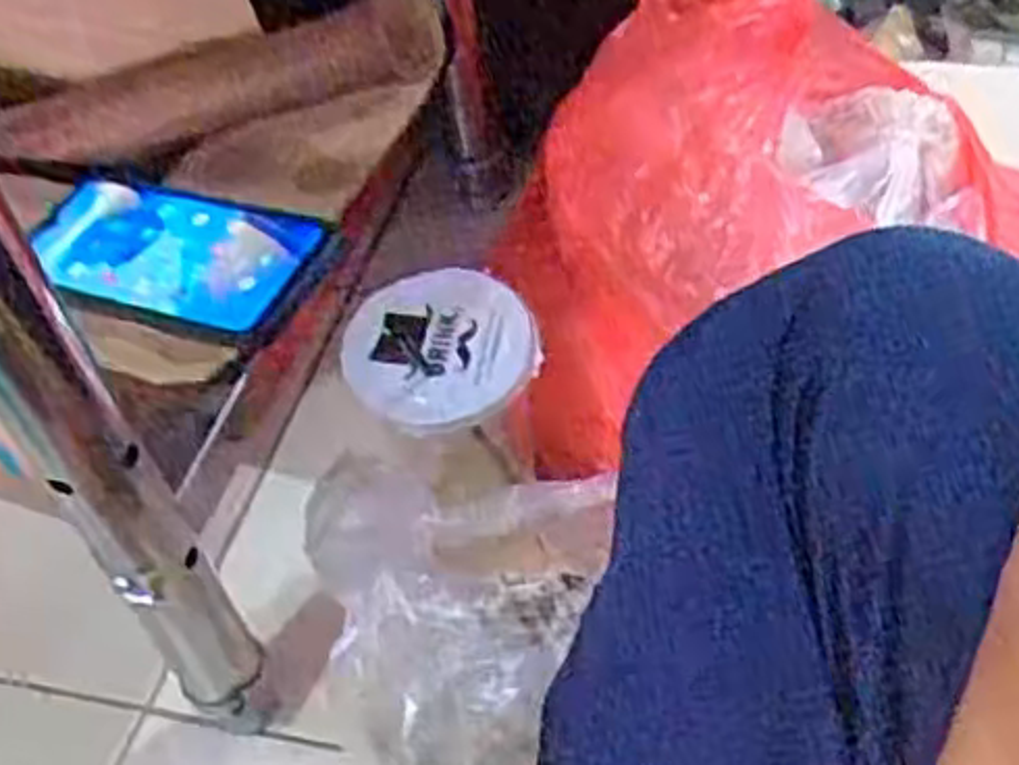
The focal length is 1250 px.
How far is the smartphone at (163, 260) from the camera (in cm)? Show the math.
Opposite edges: (30, 233), (297, 286)
Physical span across the view ≈ 13.1 cm
Apparent span = √((297 - 30)² + (286 - 233)²) = 272 px
Depth = focal length · physical span / apparent span = 1250 · 13.1 / 272 = 60.2 cm
